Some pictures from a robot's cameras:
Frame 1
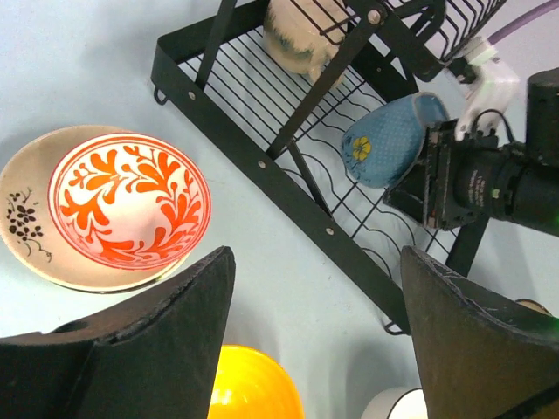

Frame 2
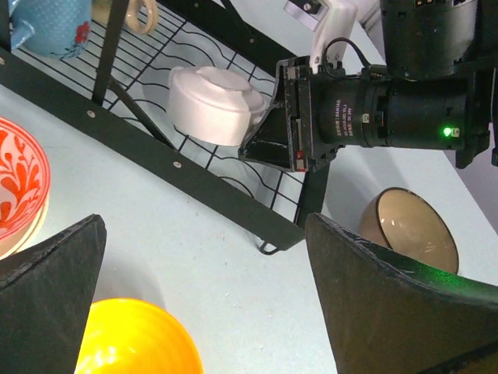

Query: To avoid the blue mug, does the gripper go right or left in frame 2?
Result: right
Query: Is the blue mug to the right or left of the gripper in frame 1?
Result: right
